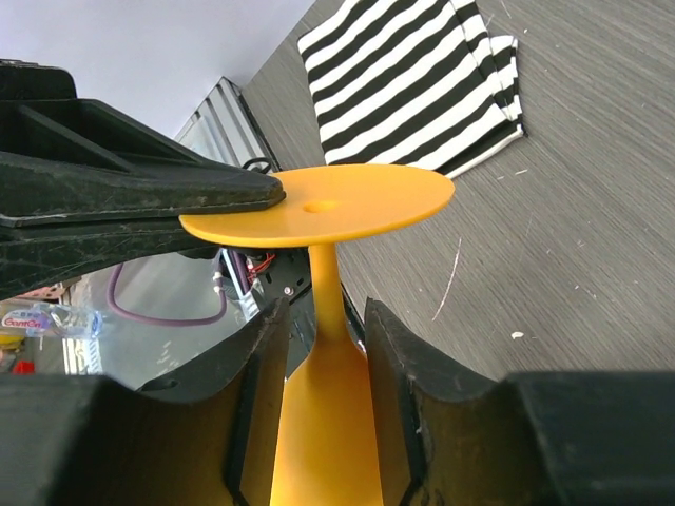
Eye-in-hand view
| the thin stem compared to the point at column 618, row 175, nearer | The thin stem |
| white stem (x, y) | No white stem in view |
